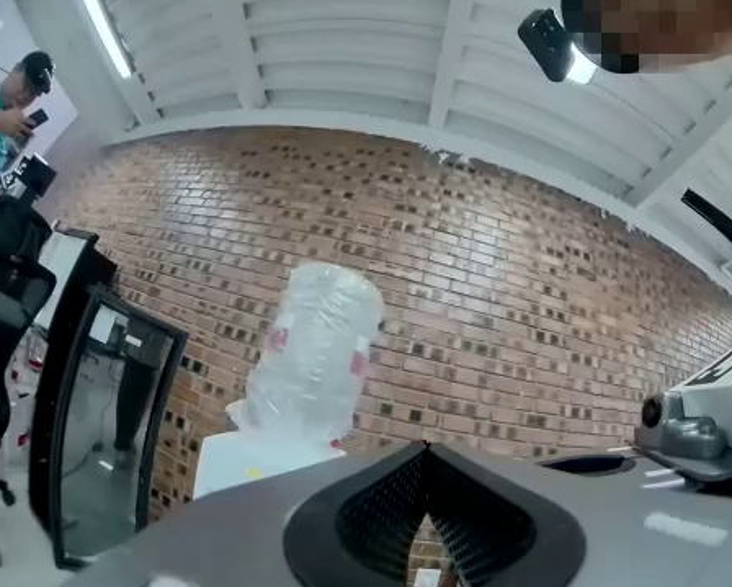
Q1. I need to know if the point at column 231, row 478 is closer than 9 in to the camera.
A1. no

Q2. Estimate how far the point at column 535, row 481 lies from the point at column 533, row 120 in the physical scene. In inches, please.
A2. Approximately 79.7 in.

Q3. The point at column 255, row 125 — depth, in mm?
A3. Approximately 1580 mm.

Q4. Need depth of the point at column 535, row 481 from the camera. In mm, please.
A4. I'd estimate 48 mm.

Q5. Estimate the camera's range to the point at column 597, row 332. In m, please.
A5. Estimated at 0.801 m.

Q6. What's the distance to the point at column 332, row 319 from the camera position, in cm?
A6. It's roughly 54.7 cm from the lens.

